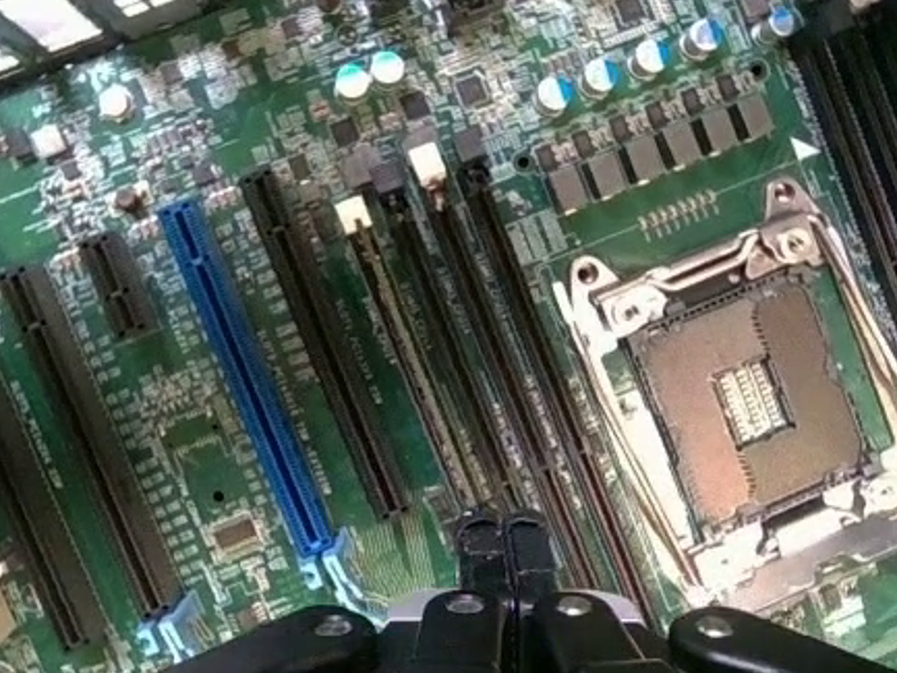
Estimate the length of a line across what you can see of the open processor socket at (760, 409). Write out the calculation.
Real size ~ 8.2 cm
Opposite edges: (698, 250), (816, 549)
Size in the image = sqrt((816 - 698)**2 + (549 - 250)**2) = 321 px
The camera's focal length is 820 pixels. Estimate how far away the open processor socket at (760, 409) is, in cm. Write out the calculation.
Distance from the camera = focal length * real size / size in the image = 820 * 8.2 / 321 = 20.9 cm
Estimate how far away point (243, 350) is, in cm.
19.3
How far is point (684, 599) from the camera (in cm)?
21.1
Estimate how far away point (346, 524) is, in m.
0.206
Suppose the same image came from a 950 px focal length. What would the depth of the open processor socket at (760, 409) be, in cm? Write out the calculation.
Distance from the camera = focal length * real size / size in the image = 950 * 8.2 / 321 = 24.3 cm
